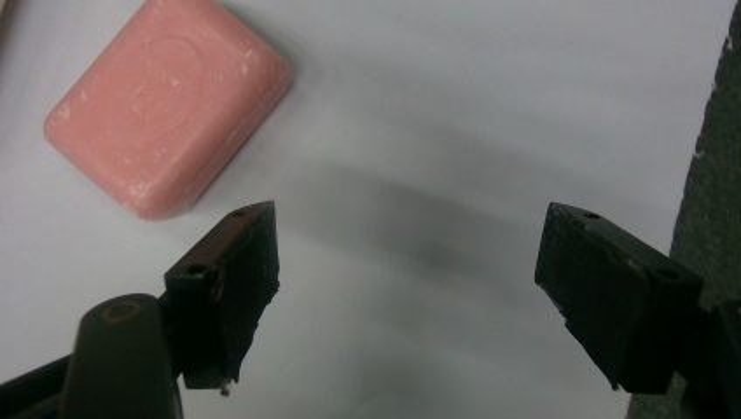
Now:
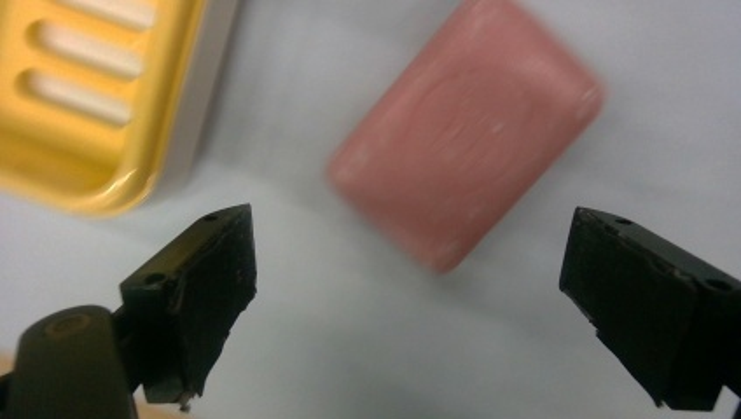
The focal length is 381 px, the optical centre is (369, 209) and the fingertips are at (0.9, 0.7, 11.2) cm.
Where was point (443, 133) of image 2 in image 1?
[132, 89]
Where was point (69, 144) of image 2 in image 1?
out of view
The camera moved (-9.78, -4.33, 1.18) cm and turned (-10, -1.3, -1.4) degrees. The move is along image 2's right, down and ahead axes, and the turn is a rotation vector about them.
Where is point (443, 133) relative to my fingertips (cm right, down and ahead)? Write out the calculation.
In image 1: (132, 89)
Lens distortion: small
With the camera's turn undone = (132, 89) rotated by (10, 1.3, 1.4) degrees = (131, 7)
Parallax in x = 131 − 443 = -312 px
Pixels from centre = 131 − 369 = -238 px
Depth = (focal length × move right − pixels from centre × move ahead) / parallax = (381 × (-9.78) − (-238) × 1.18) / (-312) = (-3726.18 − (-280.84)) / (-312) = -3445.34 / (-312) = 11.0 cm
Right of the camera = (x − centre x) × depth / focal length = (443 − 369) × 11.0 / 381 = 2.1 cm
Down from the camera = (y − centre y) × depth / focal length = (133 − 209) × 11.0 / 381 = -2.2 cm
Offset = (right, down, depth) − fingertips = (2.1, -2.2, 11.0) − (0.9, 0.7, 11.2) = (1.2, -2.9, -0.2) cm
Is that point where the fingertips would close? no
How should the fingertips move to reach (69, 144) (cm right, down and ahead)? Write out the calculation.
In image 1: out of view, so can't triangulate
Depth by eye ≈ 13.3 cm
Right of the camera = (x − centre x) × depth / focal length = (69 − 369) × 13.3 / 381 = -10.5 cm
Down from the camera = (y − centre y) × depth / focal length = (144 − 209) × 13.3 / 381 = -2.3 cm
Offset = (right, down, depth) − fingertips = (-10.5, -2.3, 13.3) − (0.9, 0.7, 11.2) = (-11.4, -3.0, 2.1) cm
Is that point where the fingertips would close? no
